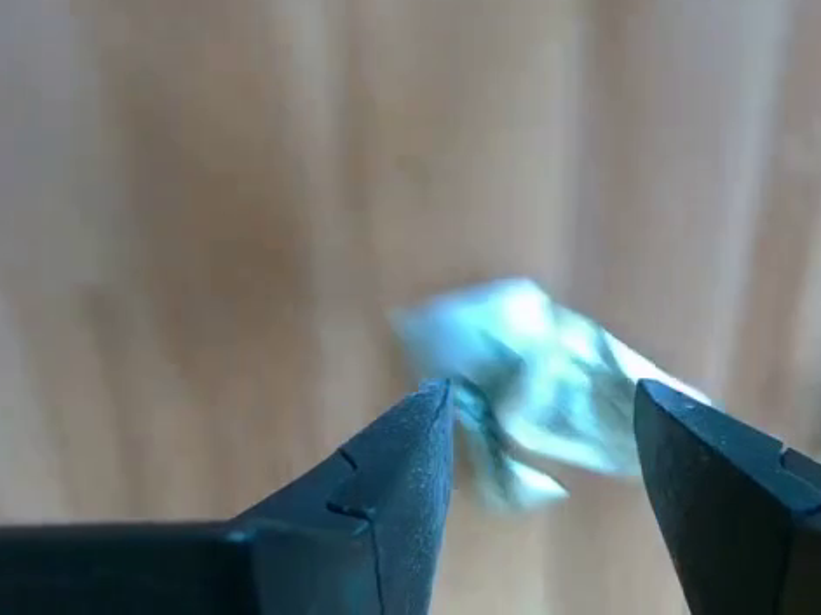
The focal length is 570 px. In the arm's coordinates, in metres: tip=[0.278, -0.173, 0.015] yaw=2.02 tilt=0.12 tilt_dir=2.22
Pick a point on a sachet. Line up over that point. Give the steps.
Sachet: at (539, 398)
Going straight down, the gripper lands at: (528, 347)
Offset right in the picture ≈ 0.003 m
Offset up in the picture ≈ -0.012 m
Picture right, in the arm's axes = (cos(yaw), sin(yaw)) = (cos(2.02), sin(2.02)) = (-0.434, 0.901)
Picture up, in the arm's axes = (-sin(yaw), cos(yaw)) = (-0.901, -0.434)
Move = offset right × picture right + offset up × picture up = 0.003 × (-0.434, 0.901) + (-0.012) × (-0.901, -0.434) = (0.010, 0.008) m
New position = tip + move = (0.278, -0.173) + (0.010, 0.008) = (0.288, -0.165) m
Length of the move = √(0.010² + 0.008²) = 0.013 m
Lined up to begin with (within 0.02 m)? 0.013 < 0.02, so yes
